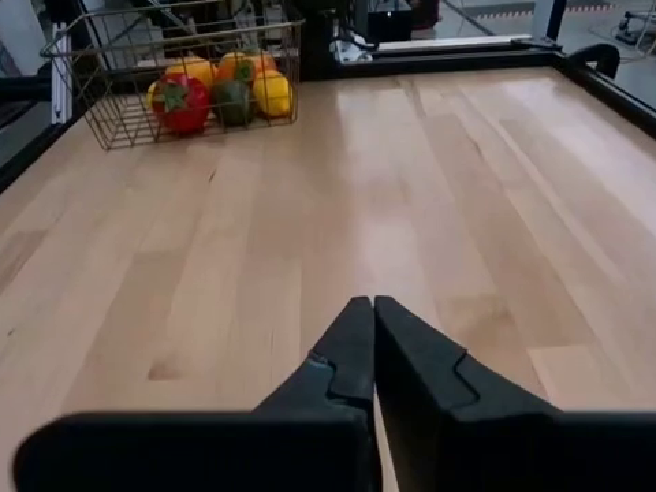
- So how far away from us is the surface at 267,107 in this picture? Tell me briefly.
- The depth is 58.0 centimeters.
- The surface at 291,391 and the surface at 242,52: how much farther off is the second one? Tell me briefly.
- by 54.3 centimeters
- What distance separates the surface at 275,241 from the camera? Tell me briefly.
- Somewhere near 38.3 centimeters.
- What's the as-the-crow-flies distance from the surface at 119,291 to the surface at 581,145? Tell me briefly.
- I'd say 48.0 centimeters.
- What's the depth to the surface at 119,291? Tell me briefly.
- Close to 34.5 centimeters.
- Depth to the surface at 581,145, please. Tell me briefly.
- Around 48.4 centimeters.
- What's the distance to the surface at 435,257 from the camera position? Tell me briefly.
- It's roughly 35.5 centimeters from the lens.
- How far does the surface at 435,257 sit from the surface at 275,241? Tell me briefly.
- About 13.4 centimeters.
